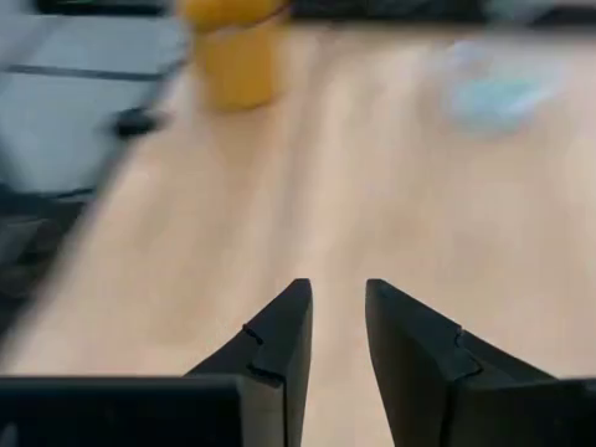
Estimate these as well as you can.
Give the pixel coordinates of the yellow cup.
(231,50)

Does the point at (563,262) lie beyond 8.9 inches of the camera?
yes

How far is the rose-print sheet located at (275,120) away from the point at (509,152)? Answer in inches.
not in frame

